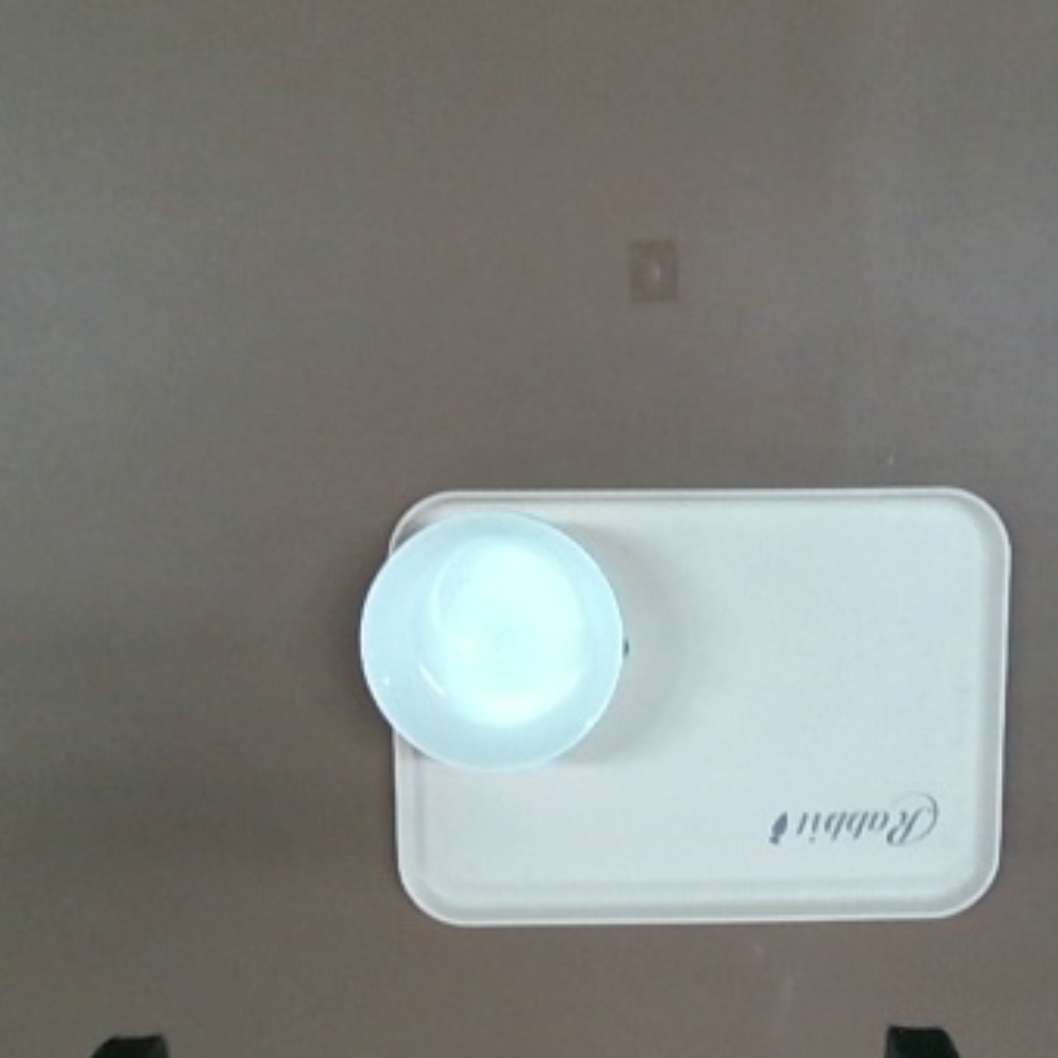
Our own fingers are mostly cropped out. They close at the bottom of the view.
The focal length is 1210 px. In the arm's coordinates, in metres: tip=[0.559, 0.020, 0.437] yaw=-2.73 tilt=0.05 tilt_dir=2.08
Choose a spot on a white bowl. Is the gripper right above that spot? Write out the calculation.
White bowl: at (493, 639)
Spot straight below the gripper: (584, 611)
Error right in the image ≈ -0.044 m
Error up in the image ≈ -0.014 m
Image right, in the arm's axes = (cos(yaw), sin(yaw)) = (cos(-2.73), sin(-2.73)) = (-0.916, -0.400)
Image up, in the arm's axes = (-sin(yaw), cos(yaw)) = (0.400, -0.916)
Move = error right * image right + error up * image up = -0.044 * (-0.916, -0.400) + (-0.014) * (0.400, -0.916) = (0.035, 0.030) m
Goal = tip + move = (0.559, 0.020) + (0.035, 0.030) = (0.594, 0.050) m
Length of the move = sqrt(0.035^2 + 0.030^2) = 0.046 m
Lined up (within 0.02 m)? 0.046 >= 0.02, so no
